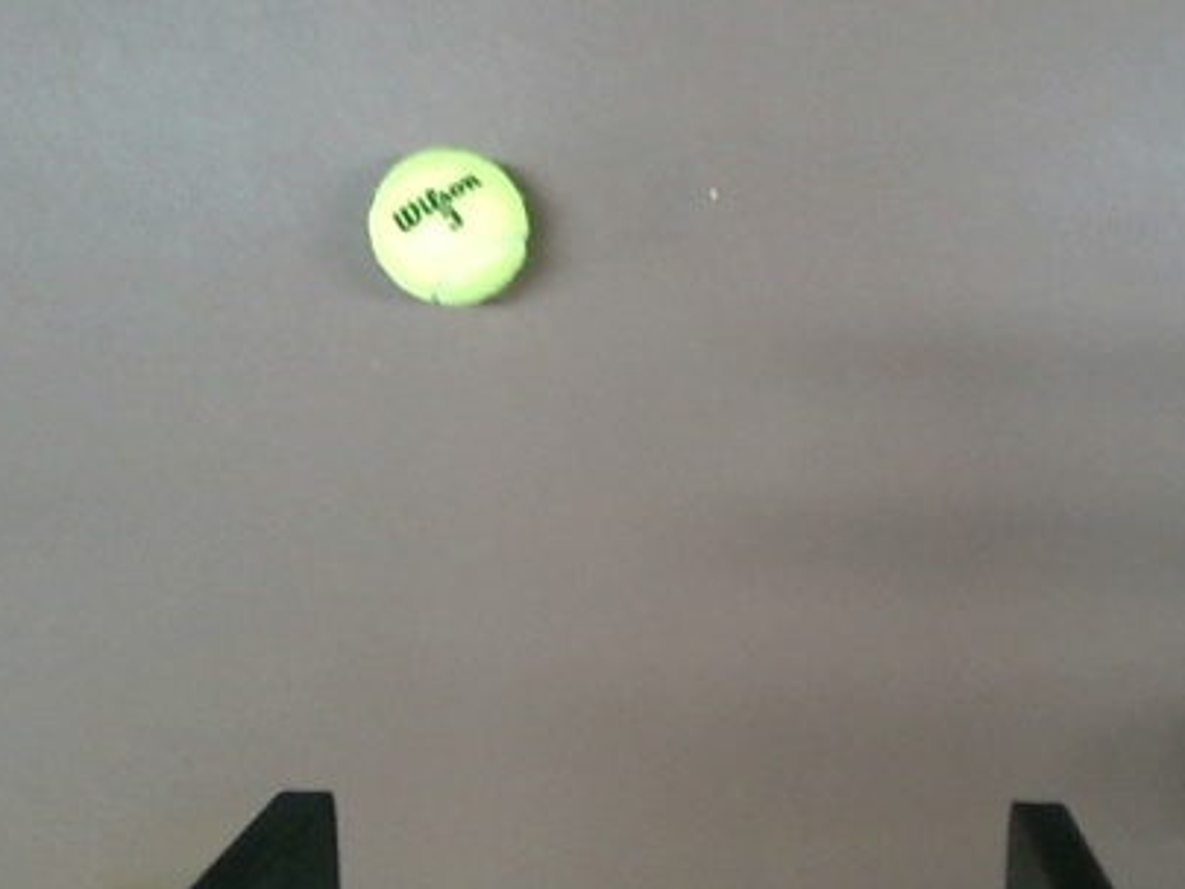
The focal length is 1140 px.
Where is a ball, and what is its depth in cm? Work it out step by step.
Location: (447, 209)
Edge pixels: (371, 225), (526, 225)
Size in the image = 526 - 371 = 155 px
Real size ~ 6.6 cm
Distance from the camera = focal length * real size / size in the image = 1140 * 6.6 / 155 = 48.5 cm
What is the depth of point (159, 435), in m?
0.549
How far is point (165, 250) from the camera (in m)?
0.534
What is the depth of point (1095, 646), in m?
0.615
